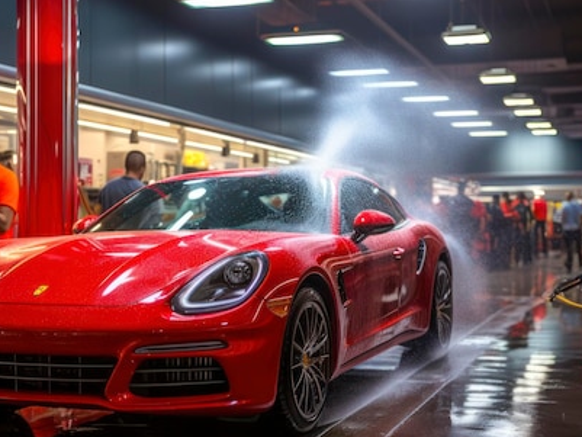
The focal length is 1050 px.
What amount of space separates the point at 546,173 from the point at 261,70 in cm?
2341

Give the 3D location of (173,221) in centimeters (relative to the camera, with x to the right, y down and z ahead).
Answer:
(-61, 2, 543)

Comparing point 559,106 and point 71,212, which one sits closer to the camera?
point 71,212

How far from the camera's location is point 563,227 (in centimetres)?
2255

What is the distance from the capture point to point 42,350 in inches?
159

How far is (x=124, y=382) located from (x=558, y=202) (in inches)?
1656

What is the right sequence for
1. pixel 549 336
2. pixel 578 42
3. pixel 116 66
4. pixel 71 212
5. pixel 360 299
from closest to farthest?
pixel 360 299 < pixel 71 212 < pixel 549 336 < pixel 116 66 < pixel 578 42

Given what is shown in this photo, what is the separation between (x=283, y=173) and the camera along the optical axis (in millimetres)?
5785

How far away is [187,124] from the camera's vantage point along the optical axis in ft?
54.9

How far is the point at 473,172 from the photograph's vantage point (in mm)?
42199

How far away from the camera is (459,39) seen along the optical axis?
1748 cm

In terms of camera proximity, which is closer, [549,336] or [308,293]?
[308,293]

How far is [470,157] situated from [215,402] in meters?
38.9

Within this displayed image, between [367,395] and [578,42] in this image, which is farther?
[578,42]

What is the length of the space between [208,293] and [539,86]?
26530mm

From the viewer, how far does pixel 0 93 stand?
41.0 feet

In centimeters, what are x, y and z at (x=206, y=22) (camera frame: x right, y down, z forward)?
(-139, -323, 1730)

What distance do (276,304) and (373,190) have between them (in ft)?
8.20

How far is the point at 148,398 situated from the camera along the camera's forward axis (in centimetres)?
410

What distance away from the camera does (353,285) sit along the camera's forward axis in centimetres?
529

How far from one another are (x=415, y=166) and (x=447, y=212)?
1412 centimetres

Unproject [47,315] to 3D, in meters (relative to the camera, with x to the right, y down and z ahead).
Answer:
(-0.96, 0.38, 4.10)

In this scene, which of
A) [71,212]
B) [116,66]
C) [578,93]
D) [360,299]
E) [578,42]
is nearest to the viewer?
[360,299]
